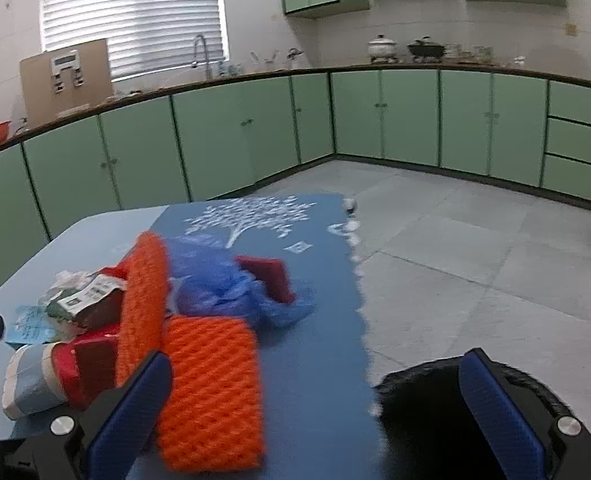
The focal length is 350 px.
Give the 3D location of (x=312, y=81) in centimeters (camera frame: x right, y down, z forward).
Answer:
(11.6, -120.1, 244.1)

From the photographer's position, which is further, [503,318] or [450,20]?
[450,20]

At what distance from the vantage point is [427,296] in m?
1.093

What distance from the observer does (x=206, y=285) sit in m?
0.273

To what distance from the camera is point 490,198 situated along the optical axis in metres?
1.780

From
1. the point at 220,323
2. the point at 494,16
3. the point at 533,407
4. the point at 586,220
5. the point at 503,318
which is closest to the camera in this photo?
the point at 533,407

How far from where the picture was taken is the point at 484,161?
6.349ft

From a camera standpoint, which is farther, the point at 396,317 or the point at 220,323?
the point at 396,317

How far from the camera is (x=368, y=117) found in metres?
2.449

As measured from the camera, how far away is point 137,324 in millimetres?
196

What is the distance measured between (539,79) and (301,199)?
183.1 cm

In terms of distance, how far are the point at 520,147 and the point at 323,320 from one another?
2.031m

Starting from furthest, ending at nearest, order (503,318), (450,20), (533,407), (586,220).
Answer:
1. (450,20)
2. (586,220)
3. (503,318)
4. (533,407)

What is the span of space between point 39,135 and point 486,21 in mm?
2883

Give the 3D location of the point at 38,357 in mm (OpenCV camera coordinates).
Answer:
(-220, 94, 222)

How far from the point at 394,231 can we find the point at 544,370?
95.1 cm

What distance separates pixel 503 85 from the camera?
1638 millimetres

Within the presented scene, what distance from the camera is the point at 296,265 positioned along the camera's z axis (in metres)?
0.394

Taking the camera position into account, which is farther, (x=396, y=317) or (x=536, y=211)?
(x=536, y=211)

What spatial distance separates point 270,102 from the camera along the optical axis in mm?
2225

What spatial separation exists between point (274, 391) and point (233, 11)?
9.553 ft

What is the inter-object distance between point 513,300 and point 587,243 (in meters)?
0.705

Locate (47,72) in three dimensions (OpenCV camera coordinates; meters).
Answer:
(-1.352, -0.917, 1.366)
